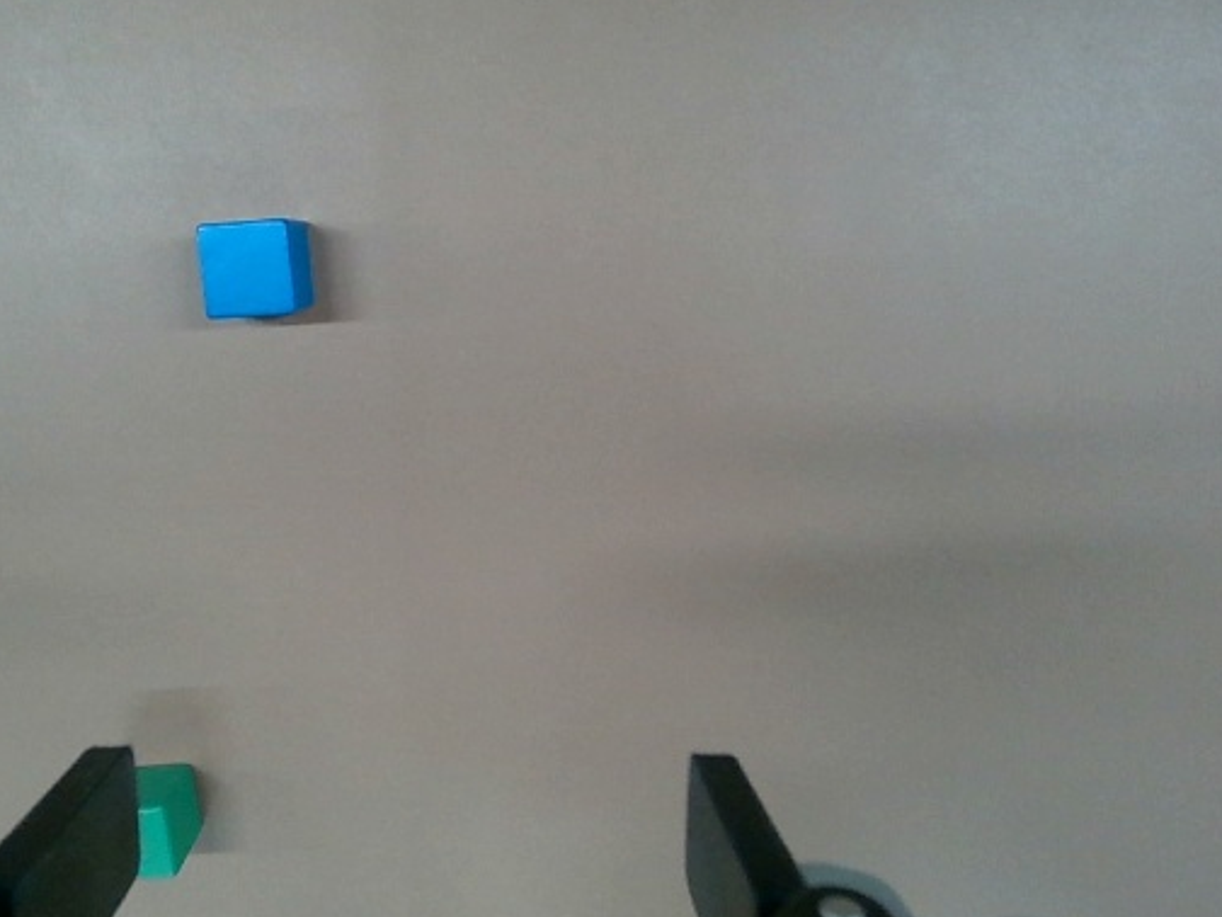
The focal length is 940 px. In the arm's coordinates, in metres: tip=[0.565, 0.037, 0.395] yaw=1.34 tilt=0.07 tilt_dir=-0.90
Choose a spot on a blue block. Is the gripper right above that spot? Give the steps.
Blue block: pixel (255, 270)
Spot straight below the gripper: (487, 423)
Gap right in the picture ≈ -0.119 m
Gap up in the picture ≈ 0.089 m
Picture right, in the arm's axes = (cos(yaw), sin(yaw)) = (cos(1.34), sin(1.34)) = (0.229, 0.973)
Picture up, in the arm's axes = (-sin(yaw), cos(yaw)) = (-0.973, 0.229)
Move = gap right * picture right + gap up * picture up = -0.119 * (0.229, 0.973) + 0.089 * (-0.973, 0.229) = (-0.114, -0.095) m
New position = tip + move = (0.565, 0.037) + (-0.114, -0.095) = (0.451, -0.058) m
Distance to move = sqrt((-0.114)^2 + (-0.095)^2) = 0.148 m
Lined up (within 0.02 m)? 0.148 >= 0.02, so no
